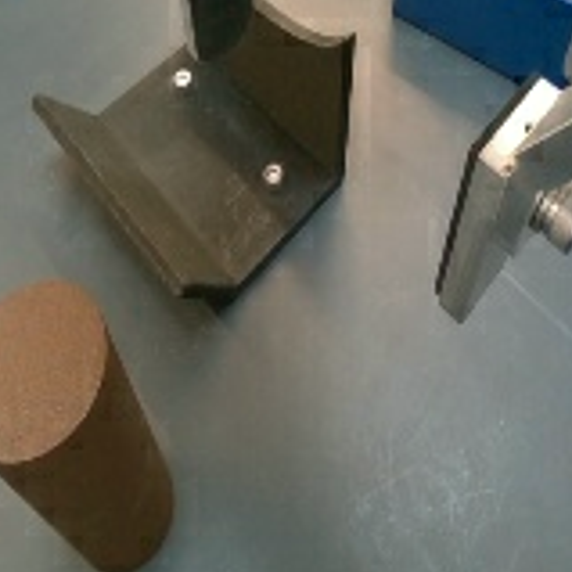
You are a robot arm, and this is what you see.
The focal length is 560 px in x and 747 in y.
**Question:** Give a pixel on a peg, and its distance along the optical axis in centimetres.
**Answer:** (62, 429), 14 cm

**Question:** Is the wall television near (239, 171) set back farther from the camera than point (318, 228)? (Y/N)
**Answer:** not in the image

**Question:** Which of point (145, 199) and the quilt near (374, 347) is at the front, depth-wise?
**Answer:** no quilt visible

